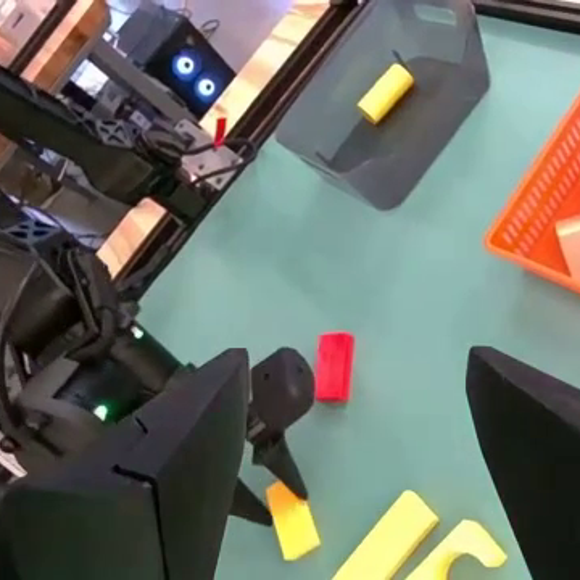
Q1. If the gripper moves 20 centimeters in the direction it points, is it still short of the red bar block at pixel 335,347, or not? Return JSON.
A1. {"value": true}

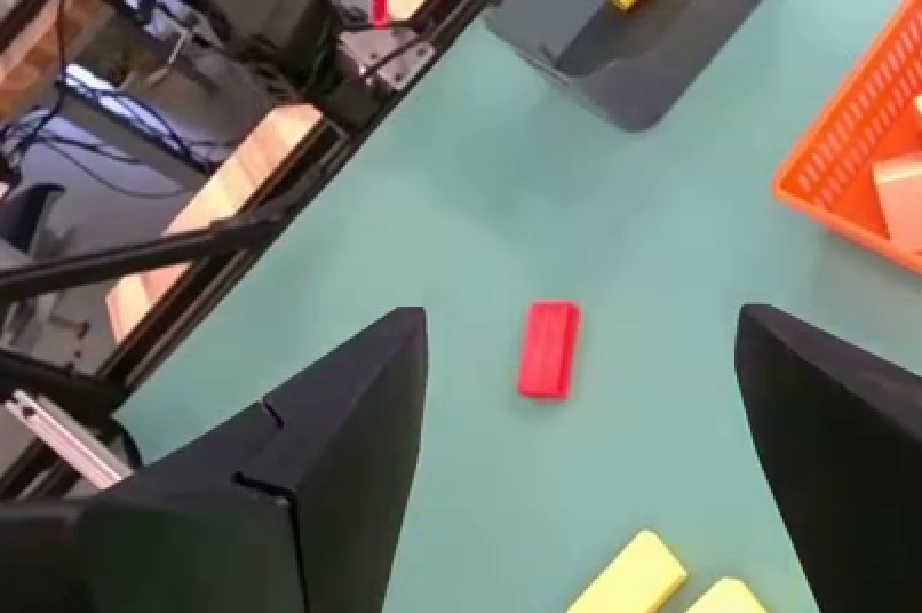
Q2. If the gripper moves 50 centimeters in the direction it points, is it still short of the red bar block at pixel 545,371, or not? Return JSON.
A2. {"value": false}

